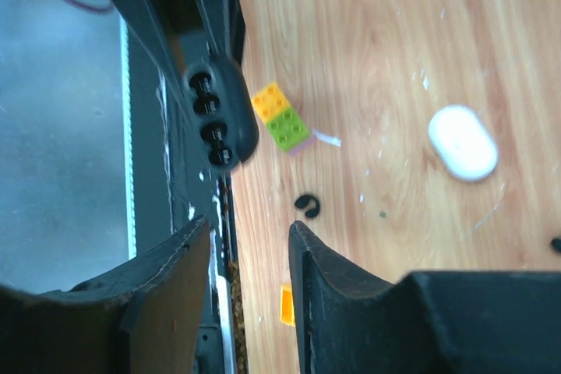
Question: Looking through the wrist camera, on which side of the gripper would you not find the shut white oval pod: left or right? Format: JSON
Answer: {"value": "left"}

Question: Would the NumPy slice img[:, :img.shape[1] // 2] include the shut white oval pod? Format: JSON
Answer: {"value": "no"}

